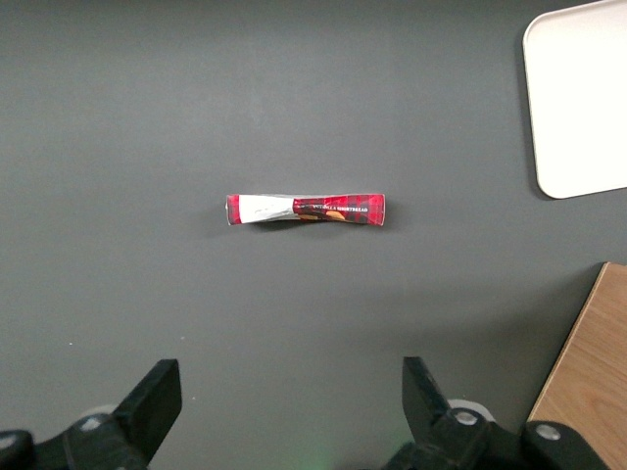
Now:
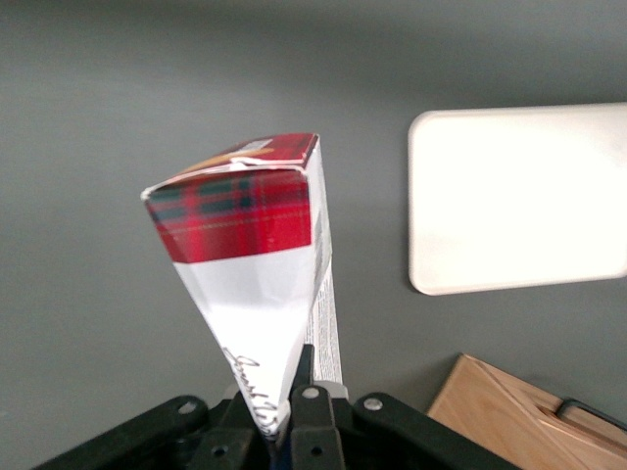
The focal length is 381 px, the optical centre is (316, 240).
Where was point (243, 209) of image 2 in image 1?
moved
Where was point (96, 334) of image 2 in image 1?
[253, 262]
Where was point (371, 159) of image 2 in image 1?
[486, 72]
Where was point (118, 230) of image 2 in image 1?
[266, 167]
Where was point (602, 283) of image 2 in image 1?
out of view
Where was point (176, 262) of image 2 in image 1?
moved
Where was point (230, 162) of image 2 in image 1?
moved
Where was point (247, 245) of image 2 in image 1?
moved
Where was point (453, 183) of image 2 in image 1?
[574, 84]
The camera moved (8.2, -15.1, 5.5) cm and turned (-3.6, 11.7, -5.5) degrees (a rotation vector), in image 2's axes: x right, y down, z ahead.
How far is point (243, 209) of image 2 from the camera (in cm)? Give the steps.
Match in image 1: it moved, so can't triangulate
Depth ≈ 8.4 cm
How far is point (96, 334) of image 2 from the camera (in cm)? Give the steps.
Match in image 1: (253, 262)
Lens distortion: small
Corrected for the turn = (253, 262) rotated by (3.6, -11.7, 5.5) degrees = (169, 228)
Disparity in y = 228 − 334 = -106 px
Pixels from centre = 228 − 240 = -12 px
Depth = (focal length × move down − pixels from centre × move ahead) ÷ disparity = (381 × (-15.1) − (-12) × 5.5) ÷ (-106) = (-5753.1 − (-66)) ÷ (-106) = -5687.1 ÷ (-106) = 53.7 cm
